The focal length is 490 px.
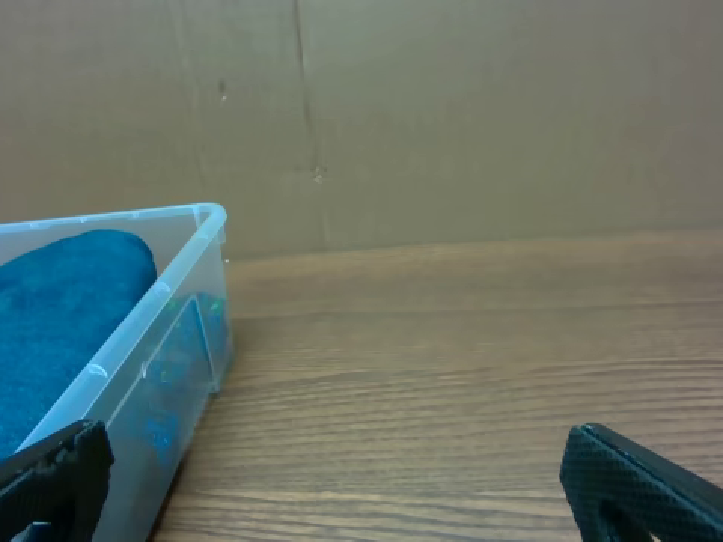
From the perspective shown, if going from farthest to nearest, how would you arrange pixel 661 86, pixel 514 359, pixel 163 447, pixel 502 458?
pixel 661 86, pixel 514 359, pixel 502 458, pixel 163 447

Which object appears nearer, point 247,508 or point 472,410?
point 247,508

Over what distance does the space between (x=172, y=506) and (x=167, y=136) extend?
0.449 metres

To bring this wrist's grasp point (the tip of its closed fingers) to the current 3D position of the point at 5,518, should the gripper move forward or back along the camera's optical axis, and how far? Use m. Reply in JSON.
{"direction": "back", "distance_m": 0.031}

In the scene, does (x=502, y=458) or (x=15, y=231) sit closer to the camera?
(x=502, y=458)

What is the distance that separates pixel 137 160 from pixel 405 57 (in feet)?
1.170

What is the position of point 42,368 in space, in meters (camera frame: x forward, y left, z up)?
(0.250, 0.170, -0.052)

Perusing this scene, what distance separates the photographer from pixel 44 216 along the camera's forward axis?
2.137ft

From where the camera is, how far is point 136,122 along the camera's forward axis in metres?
0.592

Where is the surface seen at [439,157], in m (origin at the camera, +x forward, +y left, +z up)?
(0.594, -0.093, 0.137)

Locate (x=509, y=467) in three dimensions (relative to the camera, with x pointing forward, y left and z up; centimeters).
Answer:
(31.4, -9.4, -12.4)

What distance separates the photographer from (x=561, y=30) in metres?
0.533

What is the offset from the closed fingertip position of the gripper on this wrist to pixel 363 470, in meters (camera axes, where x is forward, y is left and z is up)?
(0.227, -0.006, -0.097)

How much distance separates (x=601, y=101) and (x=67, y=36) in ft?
2.047

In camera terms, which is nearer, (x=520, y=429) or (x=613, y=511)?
(x=613, y=511)

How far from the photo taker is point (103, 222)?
1.399 feet

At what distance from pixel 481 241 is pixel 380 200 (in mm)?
137

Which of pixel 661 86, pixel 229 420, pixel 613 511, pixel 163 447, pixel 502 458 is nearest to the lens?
pixel 613 511

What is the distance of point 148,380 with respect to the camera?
27.4 cm

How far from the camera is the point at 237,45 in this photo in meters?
0.552

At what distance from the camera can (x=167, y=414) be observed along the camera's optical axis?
0.305m

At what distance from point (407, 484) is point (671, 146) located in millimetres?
505

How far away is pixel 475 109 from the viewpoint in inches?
22.44

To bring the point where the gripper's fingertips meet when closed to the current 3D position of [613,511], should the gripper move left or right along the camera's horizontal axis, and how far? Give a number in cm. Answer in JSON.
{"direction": "right", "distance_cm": 4.7}

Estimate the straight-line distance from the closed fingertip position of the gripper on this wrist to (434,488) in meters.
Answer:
0.237

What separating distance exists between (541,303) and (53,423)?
1.382ft

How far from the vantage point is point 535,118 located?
571 mm
